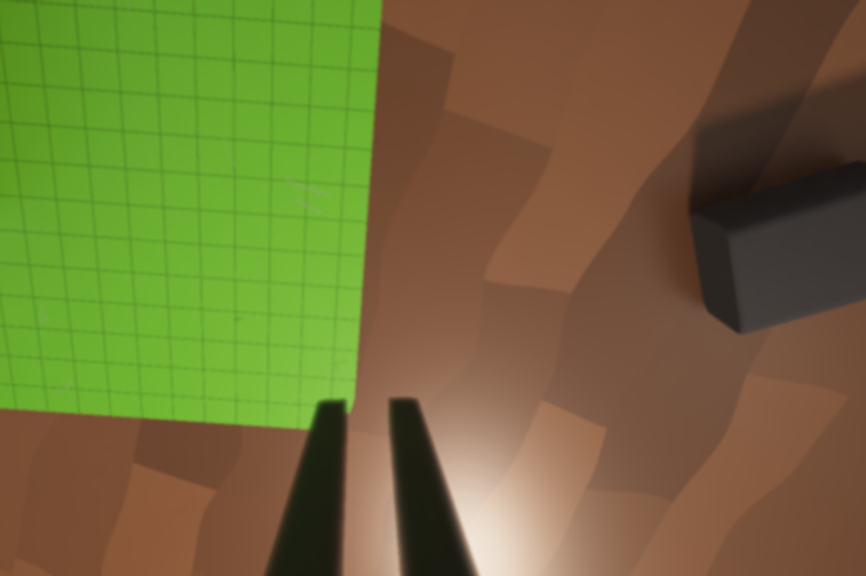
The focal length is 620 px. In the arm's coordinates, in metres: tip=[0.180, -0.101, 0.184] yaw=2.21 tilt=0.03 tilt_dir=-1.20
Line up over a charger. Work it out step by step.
Charger: at (807, 246)
Going straight down, the gripper lands at: (373, 260)
Gap right in the picture ~ 0.107 m
Gap up in the picture ~ 0.009 m
Picture right, in the arm's axes = (cos(yaw), sin(yaw)) = (cos(2.21), sin(2.21)) = (-0.597, 0.803)
Picture up, in the arm's axes = (-sin(yaw), cos(yaw)) = (-0.803, -0.597)
Move = gap right * picture right + gap up * picture up = 0.107 * (-0.597, 0.803) + 0.009 * (-0.803, -0.597) = (-0.071, 0.081) m
Goal = tip + move = (0.180, -0.101) + (-0.071, 0.081) = (0.109, -0.020) m
Length of the move = sqrt((-0.071)**2 + 0.081**2) = 0.108 m
Lined up already (within 0.02 m)? 0.108 >= 0.02, so no
